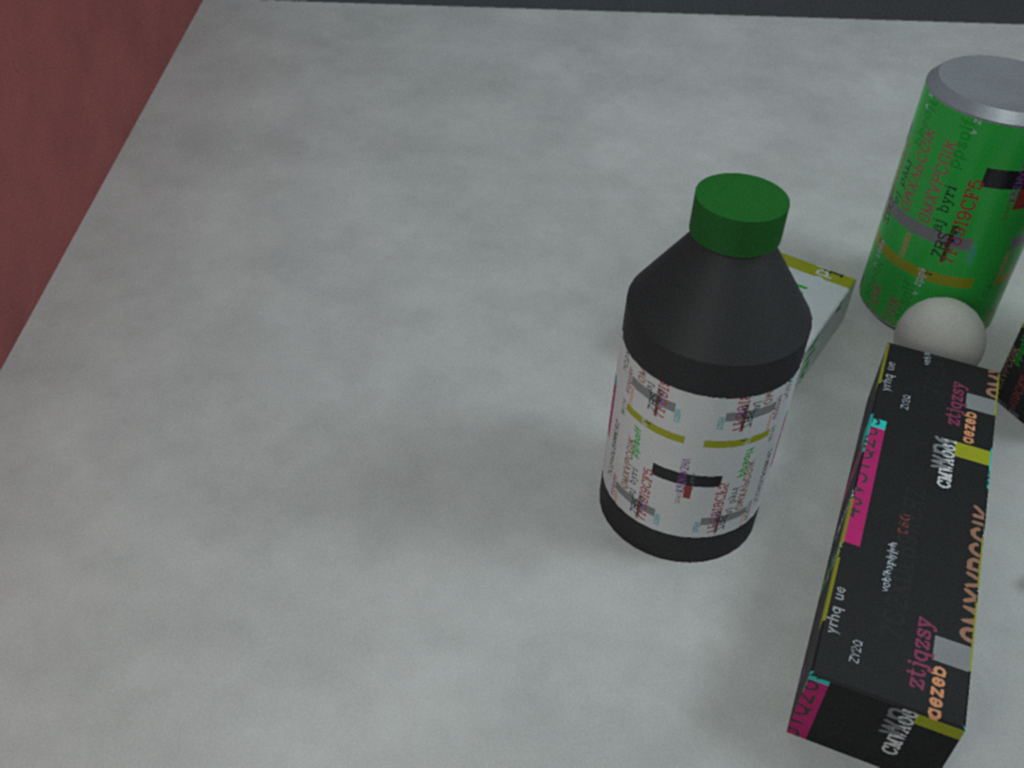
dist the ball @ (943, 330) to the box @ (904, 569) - 6 inches
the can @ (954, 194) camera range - 18 inches
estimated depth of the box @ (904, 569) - 14 inches
